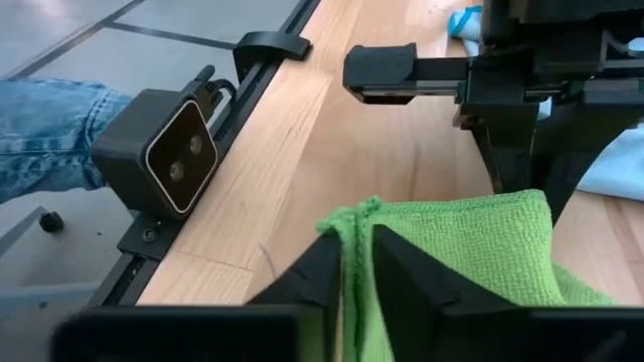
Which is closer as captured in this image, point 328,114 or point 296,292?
point 296,292

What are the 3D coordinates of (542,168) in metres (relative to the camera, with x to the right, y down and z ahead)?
(0.103, -0.007, 0.152)

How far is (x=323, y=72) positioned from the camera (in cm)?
25.7

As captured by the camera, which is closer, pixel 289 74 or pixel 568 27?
pixel 568 27

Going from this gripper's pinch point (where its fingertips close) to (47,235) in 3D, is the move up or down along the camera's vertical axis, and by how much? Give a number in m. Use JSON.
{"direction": "down", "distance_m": 0.143}

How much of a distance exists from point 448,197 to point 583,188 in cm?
8.2

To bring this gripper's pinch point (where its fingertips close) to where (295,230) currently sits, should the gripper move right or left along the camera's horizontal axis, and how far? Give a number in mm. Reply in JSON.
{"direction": "left", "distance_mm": 25}

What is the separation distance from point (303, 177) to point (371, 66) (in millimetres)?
72

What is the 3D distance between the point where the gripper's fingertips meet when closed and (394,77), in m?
0.081

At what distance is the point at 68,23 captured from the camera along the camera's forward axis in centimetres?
189.0

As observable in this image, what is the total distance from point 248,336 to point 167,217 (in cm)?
14.0

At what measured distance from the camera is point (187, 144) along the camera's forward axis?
15.3 cm

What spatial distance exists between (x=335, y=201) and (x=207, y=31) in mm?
2042

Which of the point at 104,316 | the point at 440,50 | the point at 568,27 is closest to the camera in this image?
the point at 104,316

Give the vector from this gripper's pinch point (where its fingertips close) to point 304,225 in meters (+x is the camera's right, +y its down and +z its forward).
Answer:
(-0.020, 0.004, 0.060)

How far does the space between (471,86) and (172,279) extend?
0.160m

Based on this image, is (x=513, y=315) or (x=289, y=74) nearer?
(x=513, y=315)

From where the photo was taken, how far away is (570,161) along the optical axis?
0.146 meters

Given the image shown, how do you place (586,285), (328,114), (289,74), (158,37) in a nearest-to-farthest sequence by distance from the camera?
(586,285) < (328,114) < (289,74) < (158,37)

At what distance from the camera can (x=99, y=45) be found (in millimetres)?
1754

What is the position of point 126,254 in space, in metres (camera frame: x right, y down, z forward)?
(-0.095, 0.035, 0.155)

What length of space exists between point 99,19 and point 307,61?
7.608ft

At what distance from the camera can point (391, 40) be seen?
11.55 inches

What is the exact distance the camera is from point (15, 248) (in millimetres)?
953

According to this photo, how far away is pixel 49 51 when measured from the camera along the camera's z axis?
1.700 metres

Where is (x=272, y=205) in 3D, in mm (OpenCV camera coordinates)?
(-28, 12, 176)

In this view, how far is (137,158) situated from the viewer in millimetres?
126
